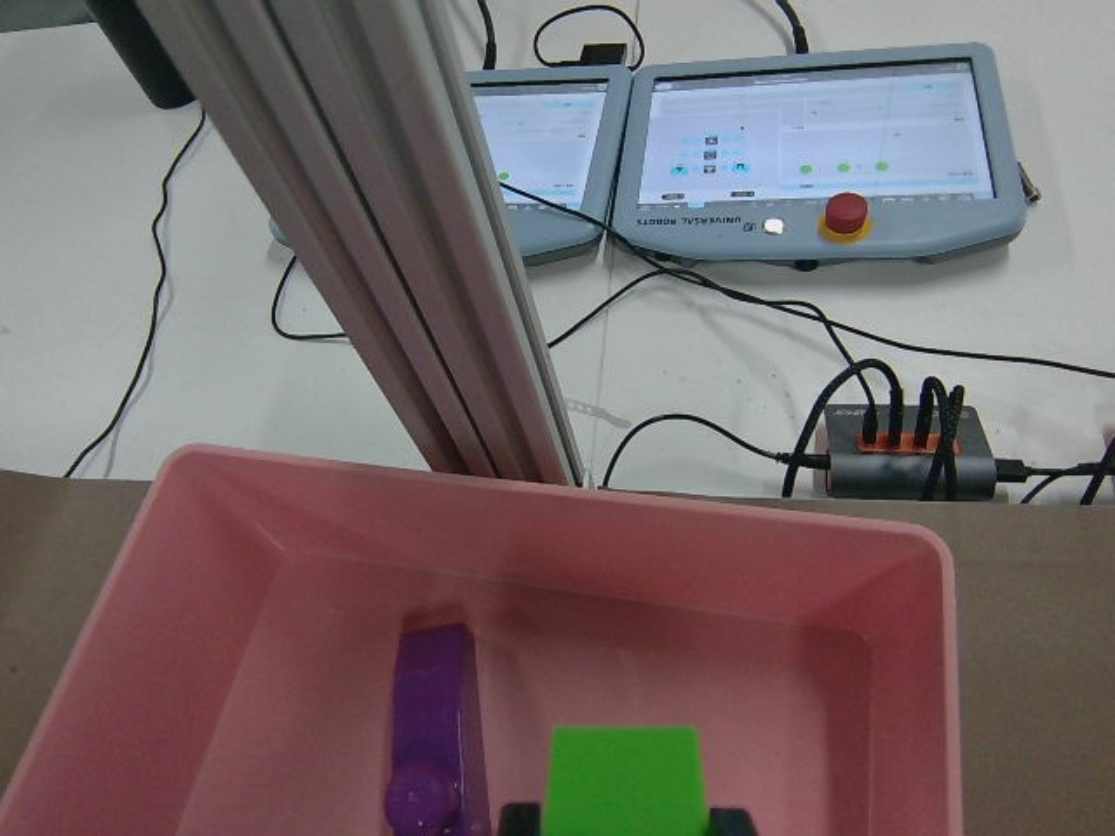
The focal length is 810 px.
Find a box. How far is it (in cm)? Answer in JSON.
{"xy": [222, 697], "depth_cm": 39.8}
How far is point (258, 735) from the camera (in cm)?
38.9
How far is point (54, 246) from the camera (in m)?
0.800
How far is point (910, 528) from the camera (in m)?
0.286
